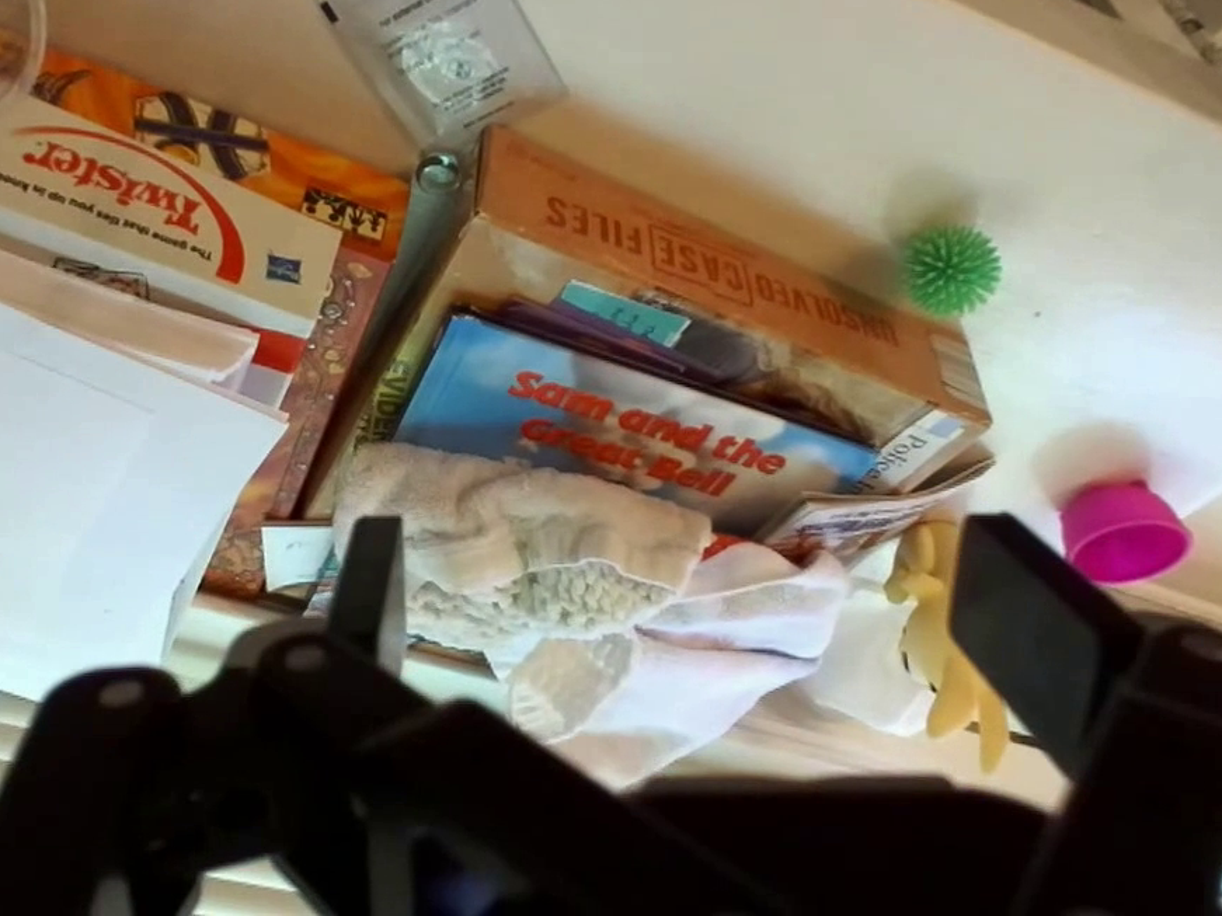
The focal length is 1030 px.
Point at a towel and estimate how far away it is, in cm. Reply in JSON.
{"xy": [515, 525], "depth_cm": 43.7}
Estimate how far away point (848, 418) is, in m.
0.447
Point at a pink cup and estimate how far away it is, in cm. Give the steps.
Position in the image: (1125, 529)
Endpoints: (1115, 482), (1135, 581)
Span in pixels = √((1135 − 1115)² + (581 − 482)²) = 101 px
Actual span ≈ 5.6 cm
Distance from the camera = focal length × actual span ÷ span in pixels = 1030 × 5.6 ÷ 101 = 57.1 cm
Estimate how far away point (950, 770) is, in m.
0.701
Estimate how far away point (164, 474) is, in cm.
39.2
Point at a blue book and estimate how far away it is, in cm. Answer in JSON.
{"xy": [626, 418], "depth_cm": 43.9}
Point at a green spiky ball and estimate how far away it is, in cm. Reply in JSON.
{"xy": [951, 270], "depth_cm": 44.2}
